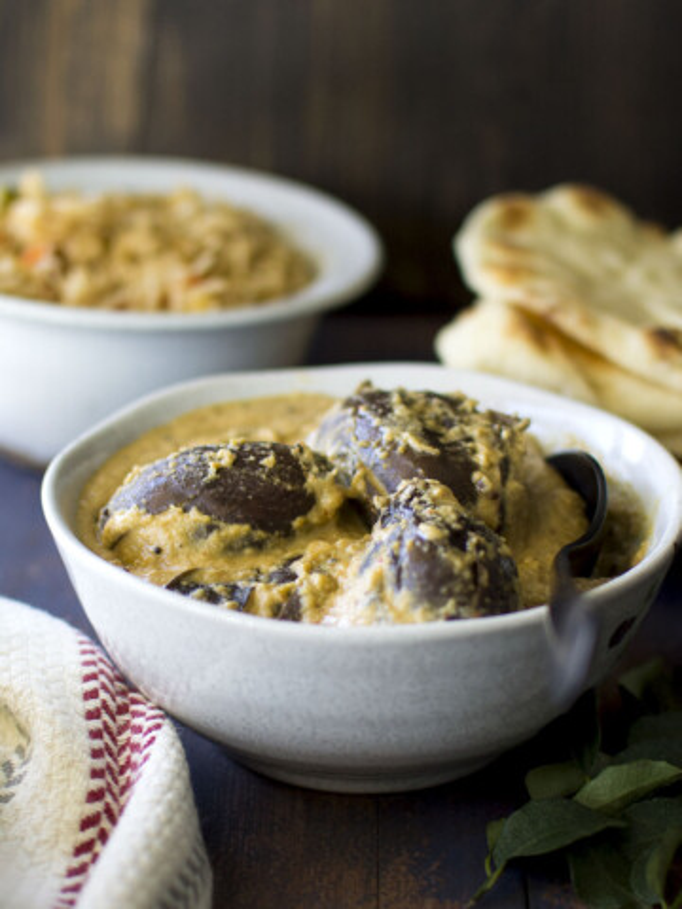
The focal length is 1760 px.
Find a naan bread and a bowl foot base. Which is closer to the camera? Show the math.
Naan bread: pixel (510, 349), depth: about 61.2 cm
Bowl foot base: pixel (366, 779), depth: about 48.3 cm
Compare the depths: 48.3 < 61.2
Answer: bowl foot base
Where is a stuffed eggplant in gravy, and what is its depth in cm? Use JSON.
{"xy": [349, 508], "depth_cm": 50.6}
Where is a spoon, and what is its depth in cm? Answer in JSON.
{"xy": [565, 589], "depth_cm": 43.7}
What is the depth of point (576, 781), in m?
0.475
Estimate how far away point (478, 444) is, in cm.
50.8
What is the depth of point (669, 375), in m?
0.597
